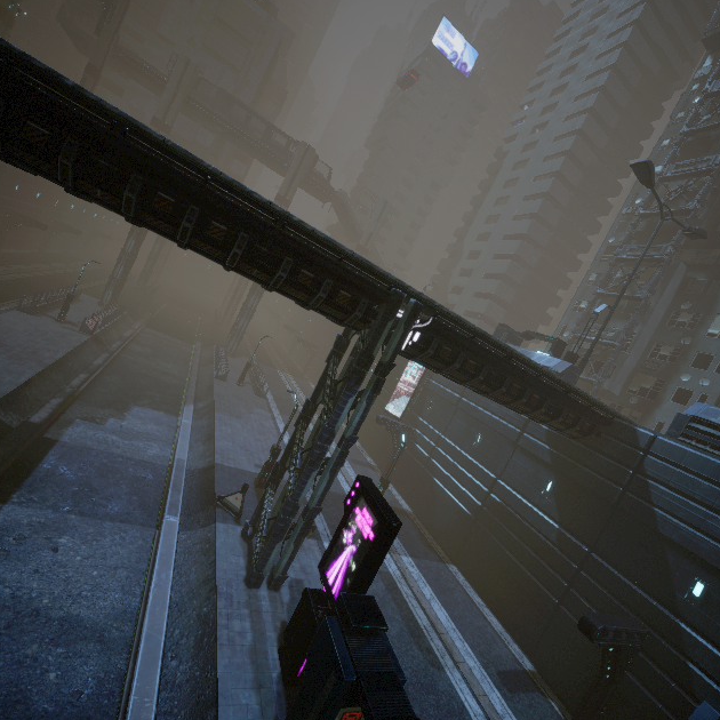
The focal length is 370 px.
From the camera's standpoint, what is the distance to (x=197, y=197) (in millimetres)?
9243

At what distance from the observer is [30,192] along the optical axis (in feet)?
141

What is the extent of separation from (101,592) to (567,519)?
774 inches

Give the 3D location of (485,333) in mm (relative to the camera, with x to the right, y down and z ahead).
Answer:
(4313, -933, 12589)

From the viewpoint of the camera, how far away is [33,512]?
530 inches

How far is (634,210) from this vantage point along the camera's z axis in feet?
120

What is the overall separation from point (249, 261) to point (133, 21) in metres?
71.5

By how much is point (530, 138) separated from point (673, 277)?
3715 centimetres

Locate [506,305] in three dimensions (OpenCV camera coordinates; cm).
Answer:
(2116, -785, 5262)

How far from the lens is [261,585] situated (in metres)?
13.8

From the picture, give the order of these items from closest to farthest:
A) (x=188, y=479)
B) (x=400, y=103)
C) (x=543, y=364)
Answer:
(x=188, y=479)
(x=543, y=364)
(x=400, y=103)

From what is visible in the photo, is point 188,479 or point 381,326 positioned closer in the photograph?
point 381,326

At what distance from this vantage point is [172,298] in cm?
6641

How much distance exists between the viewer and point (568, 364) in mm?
22216

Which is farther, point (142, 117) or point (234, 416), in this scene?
point (142, 117)

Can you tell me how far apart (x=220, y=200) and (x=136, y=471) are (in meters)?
15.3

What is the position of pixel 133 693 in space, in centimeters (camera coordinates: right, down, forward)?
(-566, 831, 917)

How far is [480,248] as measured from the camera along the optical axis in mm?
55930

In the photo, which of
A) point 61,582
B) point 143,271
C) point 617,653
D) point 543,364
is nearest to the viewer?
point 61,582

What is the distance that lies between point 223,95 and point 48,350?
4521cm

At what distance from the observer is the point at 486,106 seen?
7498cm

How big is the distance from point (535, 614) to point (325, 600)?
42.4ft

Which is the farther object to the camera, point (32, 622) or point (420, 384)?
point (420, 384)
